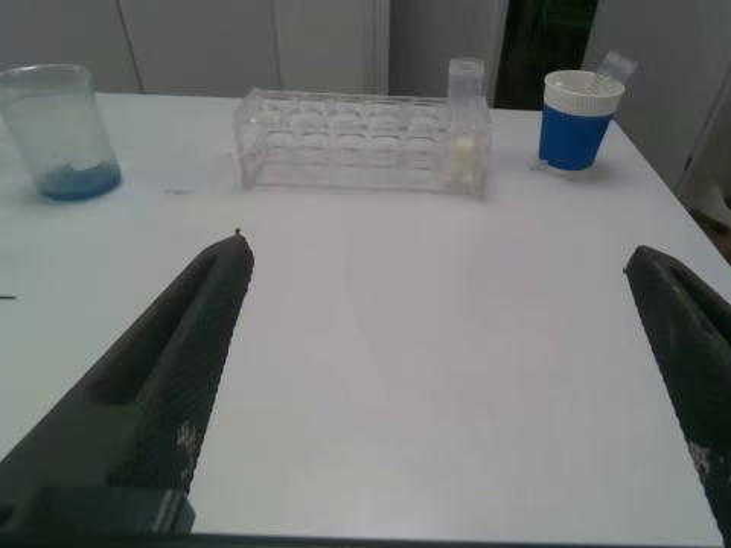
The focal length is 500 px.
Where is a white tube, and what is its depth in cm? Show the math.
Location: (465, 130)
Edge pixels: (460, 184), (467, 58)
Span in pixels = sqrt((467 - 460)^2 + (184 - 58)^2) = 126 px
Real span ≈ 11.2 cm
Distance from the camera = focal length * real span / span in pixels = 500 * 11.2 / 126 = 44.4 cm
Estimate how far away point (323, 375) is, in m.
0.311
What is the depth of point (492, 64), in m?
1.166
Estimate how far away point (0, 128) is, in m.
0.573
